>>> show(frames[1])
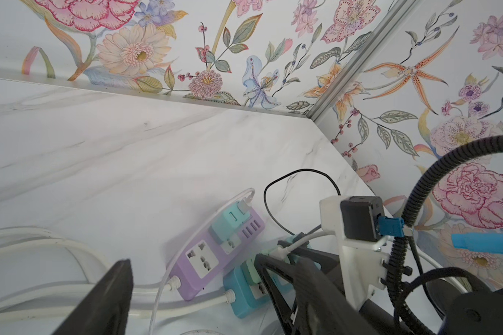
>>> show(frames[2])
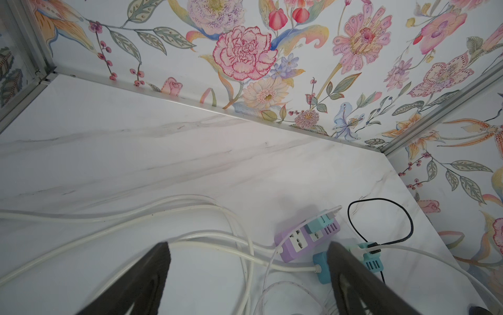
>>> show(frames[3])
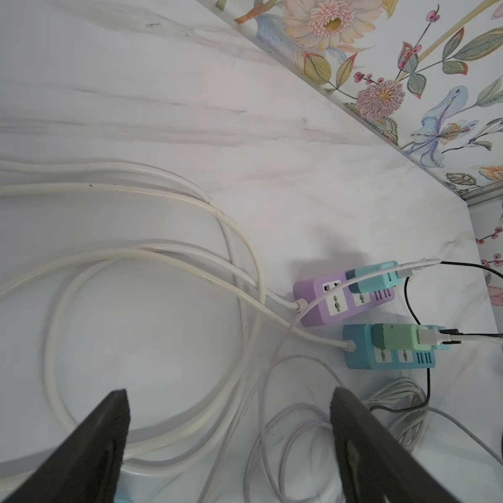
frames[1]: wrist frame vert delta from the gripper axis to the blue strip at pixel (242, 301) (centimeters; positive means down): +21
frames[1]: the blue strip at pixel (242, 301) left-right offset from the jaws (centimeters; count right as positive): +3
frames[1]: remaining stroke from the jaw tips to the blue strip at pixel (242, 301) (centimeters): 12
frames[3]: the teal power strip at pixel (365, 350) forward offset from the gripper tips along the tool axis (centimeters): 18
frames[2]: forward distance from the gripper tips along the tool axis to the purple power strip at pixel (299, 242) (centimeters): 17
